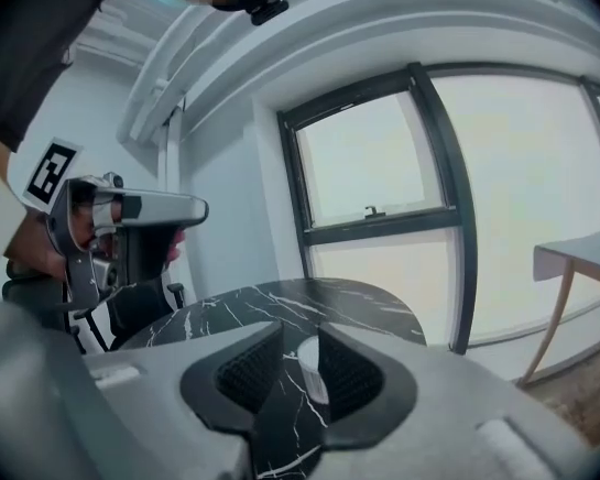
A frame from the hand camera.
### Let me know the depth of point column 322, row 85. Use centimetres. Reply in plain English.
From where the picture was taken, point column 322, row 85 is about 79.5 cm away.

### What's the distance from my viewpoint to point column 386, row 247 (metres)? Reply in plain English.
The camera is separated from point column 386, row 247 by 0.895 m.

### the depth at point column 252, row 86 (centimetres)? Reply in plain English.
The camera is separated from point column 252, row 86 by 77.3 cm.

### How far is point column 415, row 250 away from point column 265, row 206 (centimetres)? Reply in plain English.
The 3D distance between point column 415, row 250 and point column 265, row 206 comes to 84.5 cm.

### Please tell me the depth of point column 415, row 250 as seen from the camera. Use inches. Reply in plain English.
Relative to the camera, point column 415, row 250 sits at a depth of 32.4 in.

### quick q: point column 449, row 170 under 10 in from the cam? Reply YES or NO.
NO

